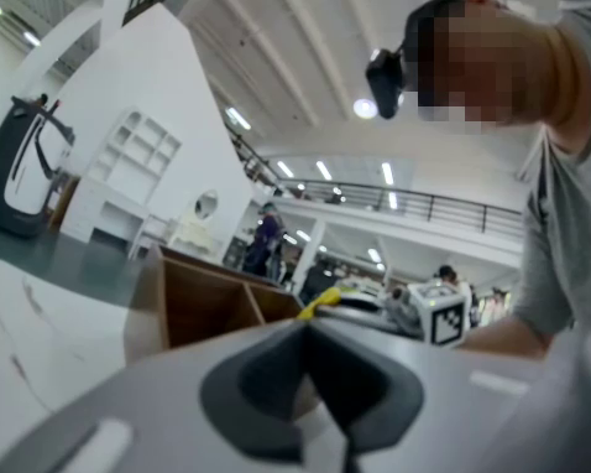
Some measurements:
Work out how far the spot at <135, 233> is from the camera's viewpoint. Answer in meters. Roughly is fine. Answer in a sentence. That's 2.5 meters.
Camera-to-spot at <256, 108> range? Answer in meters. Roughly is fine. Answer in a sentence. I'd say 6.6 meters.
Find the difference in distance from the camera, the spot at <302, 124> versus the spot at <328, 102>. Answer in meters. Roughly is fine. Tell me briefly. Roughly 1.4 meters farther from the camera.
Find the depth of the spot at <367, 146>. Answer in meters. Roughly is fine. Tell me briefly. Roughly 5.1 meters from the viewpoint.
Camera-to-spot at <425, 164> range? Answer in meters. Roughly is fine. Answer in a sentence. The spot at <425, 164> sits about 4.0 meters away.
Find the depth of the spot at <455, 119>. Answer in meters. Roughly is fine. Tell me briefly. Roughly 3.5 meters from the viewpoint.
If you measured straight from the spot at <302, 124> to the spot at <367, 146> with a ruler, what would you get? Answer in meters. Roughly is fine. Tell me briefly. Around 3.1 meters, point to point.
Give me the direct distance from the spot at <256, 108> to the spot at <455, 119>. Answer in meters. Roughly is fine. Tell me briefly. 7.0 meters
